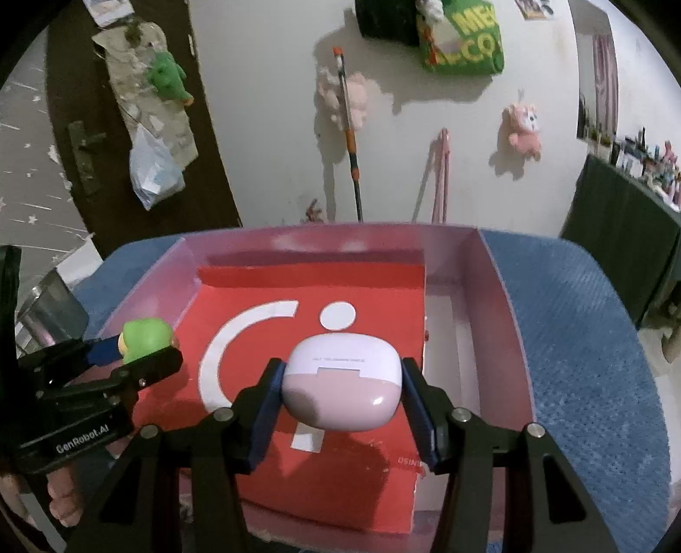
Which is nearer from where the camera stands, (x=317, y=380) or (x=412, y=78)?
(x=317, y=380)

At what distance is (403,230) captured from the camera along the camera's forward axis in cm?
22.3

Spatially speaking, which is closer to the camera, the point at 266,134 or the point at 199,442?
the point at 199,442

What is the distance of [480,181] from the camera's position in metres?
1.042

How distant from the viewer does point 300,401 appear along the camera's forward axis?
0.095 metres

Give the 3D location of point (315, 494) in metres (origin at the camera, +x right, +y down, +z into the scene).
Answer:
(-0.015, 0.132, 0.122)

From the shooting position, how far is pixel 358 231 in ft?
0.766

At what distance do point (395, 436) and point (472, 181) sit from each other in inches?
47.06

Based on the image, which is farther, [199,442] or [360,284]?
[360,284]

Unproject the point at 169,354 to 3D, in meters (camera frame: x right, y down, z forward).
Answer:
(-0.112, 0.048, 0.142)

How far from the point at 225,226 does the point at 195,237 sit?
1.130 meters

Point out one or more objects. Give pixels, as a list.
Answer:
- metal cup (53, 308)
- dark table (622, 230)
- tray (509, 299)

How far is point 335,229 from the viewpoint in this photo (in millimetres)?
236

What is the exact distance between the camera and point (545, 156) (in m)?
0.861

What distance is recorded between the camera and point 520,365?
0.350 ft

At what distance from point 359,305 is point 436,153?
1036 millimetres

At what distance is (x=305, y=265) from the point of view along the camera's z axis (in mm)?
259

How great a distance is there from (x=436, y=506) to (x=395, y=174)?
3.908ft
